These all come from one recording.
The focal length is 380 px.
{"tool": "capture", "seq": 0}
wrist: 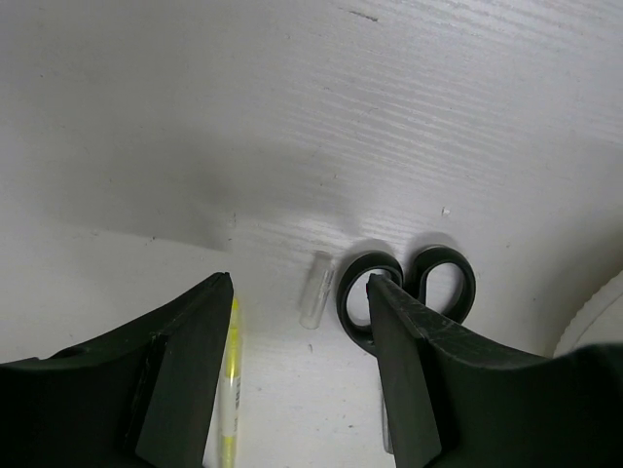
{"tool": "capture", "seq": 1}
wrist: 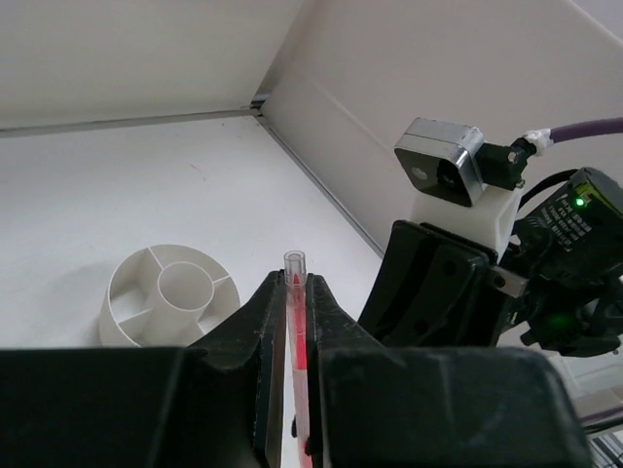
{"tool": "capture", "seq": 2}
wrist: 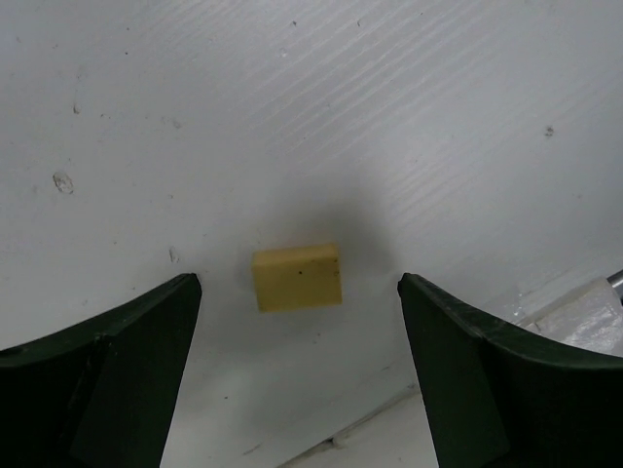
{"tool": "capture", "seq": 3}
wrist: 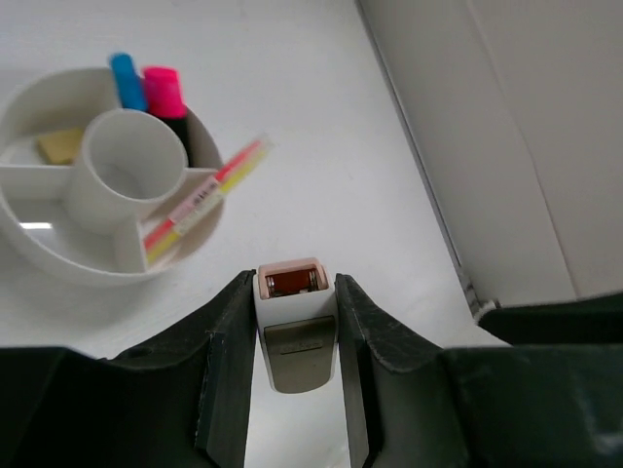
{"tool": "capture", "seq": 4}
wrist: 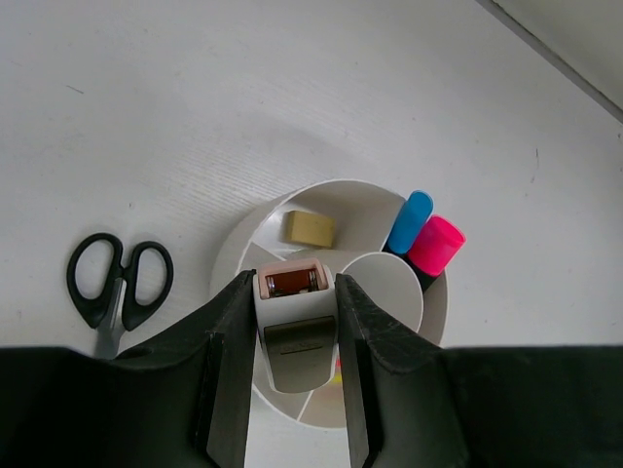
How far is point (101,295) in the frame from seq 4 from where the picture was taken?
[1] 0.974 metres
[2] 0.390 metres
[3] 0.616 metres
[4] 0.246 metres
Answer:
[4] 0.246 metres
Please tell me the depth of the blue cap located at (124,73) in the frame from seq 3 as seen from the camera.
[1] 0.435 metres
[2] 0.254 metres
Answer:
[2] 0.254 metres
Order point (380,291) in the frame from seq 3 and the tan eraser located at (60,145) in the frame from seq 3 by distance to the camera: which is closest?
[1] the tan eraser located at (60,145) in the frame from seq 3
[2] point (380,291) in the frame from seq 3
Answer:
[1] the tan eraser located at (60,145) in the frame from seq 3
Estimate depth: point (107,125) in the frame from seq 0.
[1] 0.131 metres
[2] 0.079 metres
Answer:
[1] 0.131 metres
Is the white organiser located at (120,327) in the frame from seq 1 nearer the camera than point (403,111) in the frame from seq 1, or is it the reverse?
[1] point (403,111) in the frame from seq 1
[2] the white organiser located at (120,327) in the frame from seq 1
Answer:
[2] the white organiser located at (120,327) in the frame from seq 1
